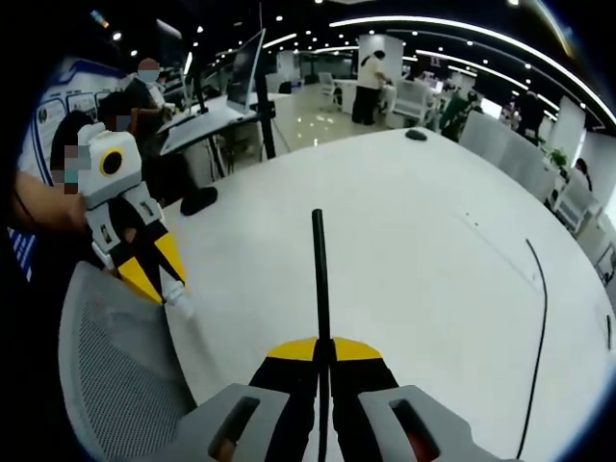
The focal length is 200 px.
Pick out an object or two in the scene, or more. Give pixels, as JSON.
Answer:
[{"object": "cable", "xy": [320, 274]}]

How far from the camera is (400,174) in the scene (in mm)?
496

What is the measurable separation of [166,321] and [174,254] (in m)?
0.194

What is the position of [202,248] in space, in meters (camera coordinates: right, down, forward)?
(-0.210, 0.018, 0.332)

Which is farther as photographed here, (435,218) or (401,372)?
(435,218)

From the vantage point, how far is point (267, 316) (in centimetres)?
25.2

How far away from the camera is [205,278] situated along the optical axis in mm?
290

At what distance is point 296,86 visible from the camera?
4.266 metres

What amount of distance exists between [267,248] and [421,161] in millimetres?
553

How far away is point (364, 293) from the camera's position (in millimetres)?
273

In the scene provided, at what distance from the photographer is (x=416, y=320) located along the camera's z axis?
0.240m

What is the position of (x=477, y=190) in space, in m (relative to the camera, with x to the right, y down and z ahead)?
(0.495, -0.151, 0.469)

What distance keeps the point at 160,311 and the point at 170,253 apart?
19.4 cm

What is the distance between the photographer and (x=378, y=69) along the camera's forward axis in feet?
7.526

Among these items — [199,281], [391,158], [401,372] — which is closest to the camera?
[401,372]

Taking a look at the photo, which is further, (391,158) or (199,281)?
(391,158)

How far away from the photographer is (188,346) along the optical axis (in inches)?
8.32

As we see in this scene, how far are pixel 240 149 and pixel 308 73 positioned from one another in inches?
152.96
